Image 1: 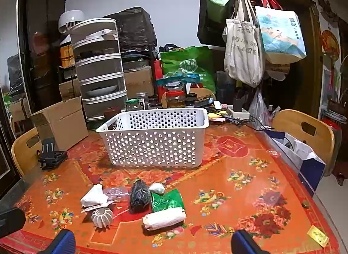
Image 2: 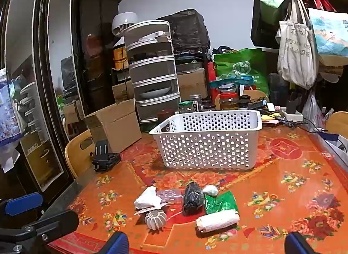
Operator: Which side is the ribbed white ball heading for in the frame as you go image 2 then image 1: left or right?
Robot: Left
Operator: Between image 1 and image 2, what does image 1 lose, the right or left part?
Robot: Left
